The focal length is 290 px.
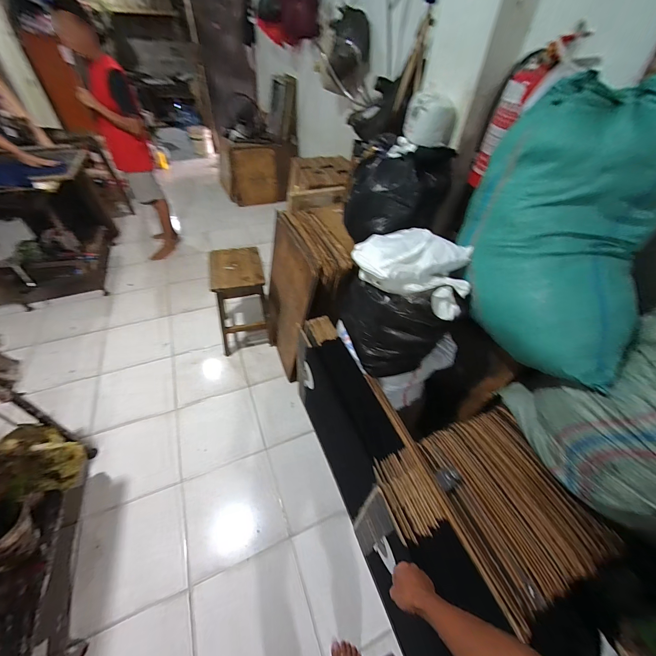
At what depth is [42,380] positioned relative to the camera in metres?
1.753

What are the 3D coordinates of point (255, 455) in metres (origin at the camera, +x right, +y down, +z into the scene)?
(-0.368, 0.652, 1.485)

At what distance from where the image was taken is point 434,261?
3.174 ft

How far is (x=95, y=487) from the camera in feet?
4.423

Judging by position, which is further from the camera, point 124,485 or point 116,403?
point 116,403

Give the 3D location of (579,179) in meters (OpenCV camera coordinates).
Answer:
(0.628, -0.371, 0.708)

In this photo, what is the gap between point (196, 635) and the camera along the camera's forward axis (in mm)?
1048

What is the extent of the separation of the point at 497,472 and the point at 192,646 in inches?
47.86

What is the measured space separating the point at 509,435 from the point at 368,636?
0.894 m

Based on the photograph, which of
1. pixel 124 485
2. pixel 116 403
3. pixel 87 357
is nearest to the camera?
pixel 124 485

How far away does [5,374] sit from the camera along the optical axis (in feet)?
3.298

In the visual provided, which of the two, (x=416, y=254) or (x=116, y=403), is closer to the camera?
(x=416, y=254)

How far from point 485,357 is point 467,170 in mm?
833

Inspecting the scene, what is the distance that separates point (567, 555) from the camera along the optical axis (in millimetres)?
766

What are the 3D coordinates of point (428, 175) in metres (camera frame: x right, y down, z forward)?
(0.401, -0.608, 1.139)

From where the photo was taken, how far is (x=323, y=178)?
86.33 inches

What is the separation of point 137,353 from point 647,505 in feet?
7.756

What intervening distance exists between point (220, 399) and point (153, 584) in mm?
800

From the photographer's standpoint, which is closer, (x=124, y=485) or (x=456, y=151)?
(x=456, y=151)

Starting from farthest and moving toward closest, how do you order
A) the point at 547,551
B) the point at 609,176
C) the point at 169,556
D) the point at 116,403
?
1. the point at 116,403
2. the point at 169,556
3. the point at 547,551
4. the point at 609,176

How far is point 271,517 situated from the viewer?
1295mm

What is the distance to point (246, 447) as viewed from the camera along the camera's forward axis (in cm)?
151.2

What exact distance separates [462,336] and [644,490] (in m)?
0.674
